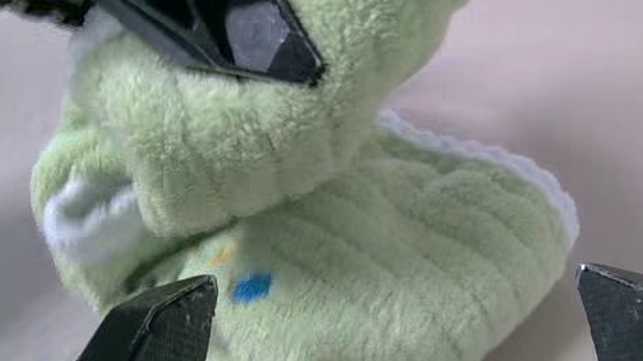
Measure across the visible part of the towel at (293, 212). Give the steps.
True size: about 13.9 cm
Edge pixels: (63, 279), (505, 151)
Size in the image = sqrt((505 - 63)^2 + (279 - 151)^2) = 460 px
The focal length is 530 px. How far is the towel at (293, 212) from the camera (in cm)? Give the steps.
Depth = focal length * true size / size in the image = 530 * 13.9 / 460 = 16.0 cm
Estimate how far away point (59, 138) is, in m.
0.140
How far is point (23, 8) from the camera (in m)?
0.123
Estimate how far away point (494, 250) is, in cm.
14.7
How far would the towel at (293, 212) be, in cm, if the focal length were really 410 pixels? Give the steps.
Depth = focal length * true size / size in the image = 410 * 13.9 / 460 = 12.4 cm
